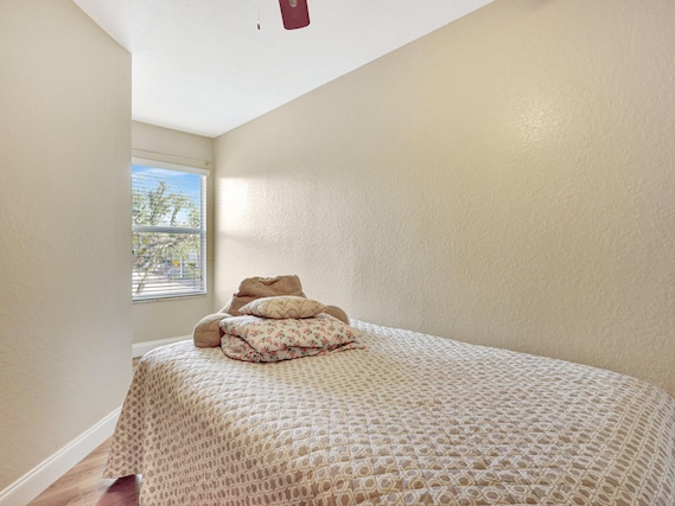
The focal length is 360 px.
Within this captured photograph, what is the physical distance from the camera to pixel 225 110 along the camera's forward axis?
11.0 ft

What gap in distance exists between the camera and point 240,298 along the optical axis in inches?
81.8

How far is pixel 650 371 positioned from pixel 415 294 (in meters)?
1.11

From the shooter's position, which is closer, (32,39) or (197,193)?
(32,39)

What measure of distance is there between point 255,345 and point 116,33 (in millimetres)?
2067

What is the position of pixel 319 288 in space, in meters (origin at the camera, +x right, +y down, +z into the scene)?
(-0.14, 0.28, 2.87)

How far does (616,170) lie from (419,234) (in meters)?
0.98

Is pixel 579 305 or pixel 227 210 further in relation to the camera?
pixel 227 210

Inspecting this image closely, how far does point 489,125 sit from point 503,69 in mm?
266

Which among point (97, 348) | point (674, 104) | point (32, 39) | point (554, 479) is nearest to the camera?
point (554, 479)

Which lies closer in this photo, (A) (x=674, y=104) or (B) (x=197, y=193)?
(A) (x=674, y=104)

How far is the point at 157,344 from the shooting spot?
3.78 m

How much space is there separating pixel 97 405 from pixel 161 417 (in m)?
1.06

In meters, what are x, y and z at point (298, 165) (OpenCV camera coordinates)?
(-0.33, -0.74, 3.04)

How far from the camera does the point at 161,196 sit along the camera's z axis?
3.84 meters

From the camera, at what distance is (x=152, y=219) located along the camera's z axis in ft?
12.3

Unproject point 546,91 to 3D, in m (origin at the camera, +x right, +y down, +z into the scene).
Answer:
(0.95, -0.73, 1.64)

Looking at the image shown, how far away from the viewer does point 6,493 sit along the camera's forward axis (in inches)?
59.5

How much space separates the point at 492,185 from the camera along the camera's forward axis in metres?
1.83

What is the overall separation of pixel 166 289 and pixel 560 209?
3710mm

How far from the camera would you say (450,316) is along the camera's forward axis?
2.01 meters

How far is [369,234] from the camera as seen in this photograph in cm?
247

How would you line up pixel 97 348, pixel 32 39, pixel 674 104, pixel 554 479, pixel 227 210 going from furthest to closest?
pixel 227 210 > pixel 97 348 > pixel 32 39 > pixel 674 104 > pixel 554 479
